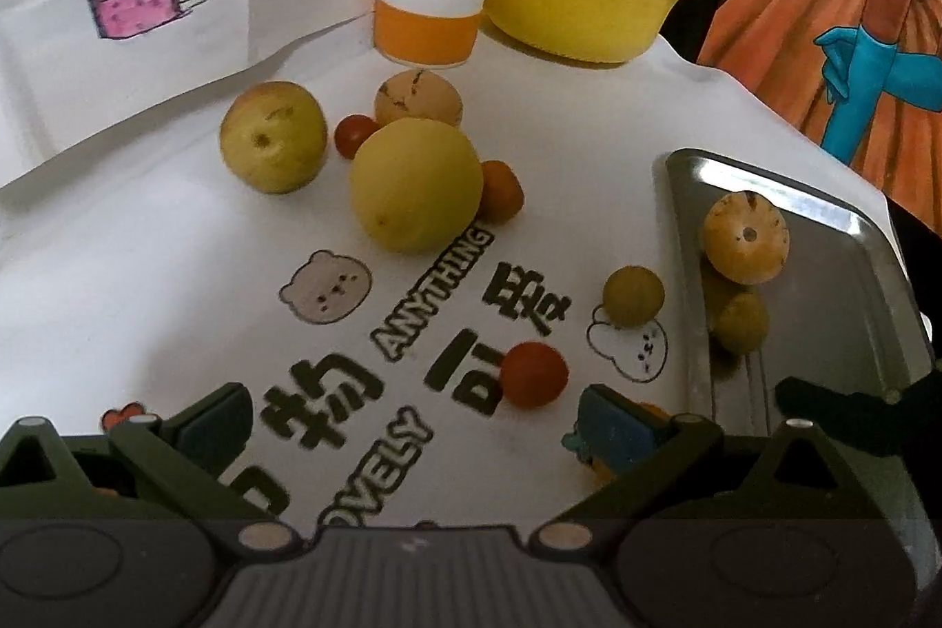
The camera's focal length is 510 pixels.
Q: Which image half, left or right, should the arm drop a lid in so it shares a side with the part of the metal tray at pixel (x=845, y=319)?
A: Right.
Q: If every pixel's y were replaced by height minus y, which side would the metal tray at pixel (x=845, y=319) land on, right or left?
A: Right.
